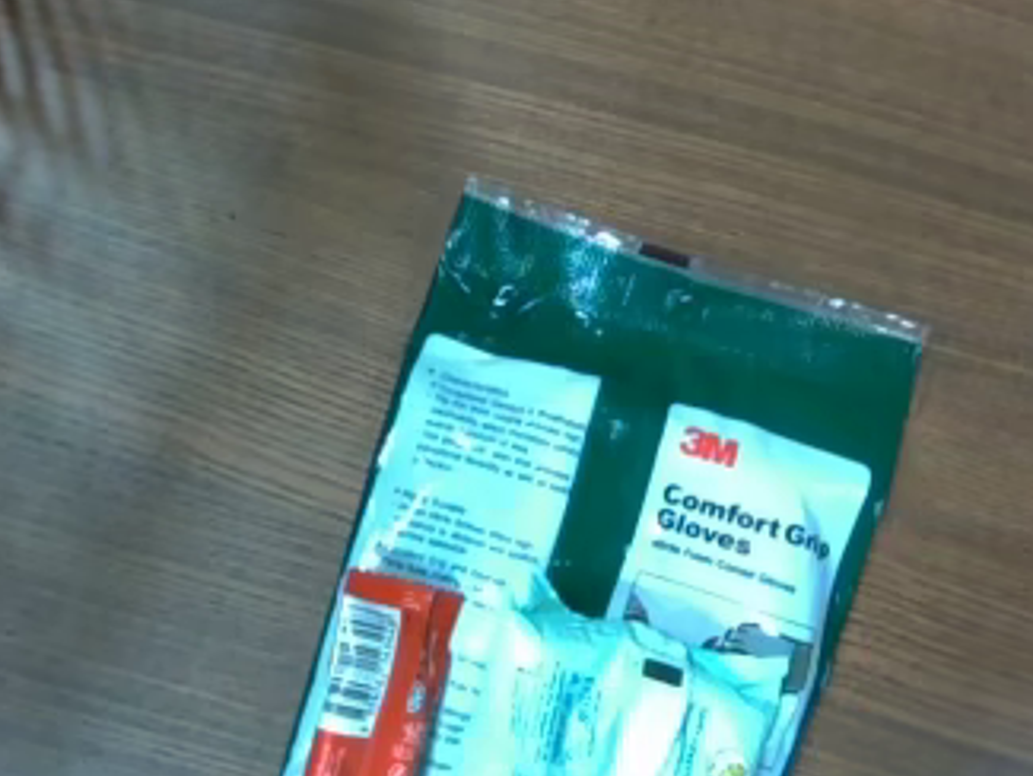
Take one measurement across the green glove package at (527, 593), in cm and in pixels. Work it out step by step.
True size: about 13.5 cm
Edges: (354, 539), (821, 686)
Size in pixels = sqrt((821 - 354)^2 + (686 - 539)^2) = 490 px
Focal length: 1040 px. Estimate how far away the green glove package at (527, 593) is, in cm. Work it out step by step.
Distance from the camera = focal length * true size / size in pixels = 1040 * 13.5 / 490 = 28.7 cm
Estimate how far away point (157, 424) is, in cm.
29.5
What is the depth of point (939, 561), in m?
0.296
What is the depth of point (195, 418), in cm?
29.6
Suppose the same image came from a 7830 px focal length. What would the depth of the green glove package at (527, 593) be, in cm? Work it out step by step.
Distance from the camera = focal length * true size / size in pixels = 7830 * 13.5 / 490 = 215.7 cm
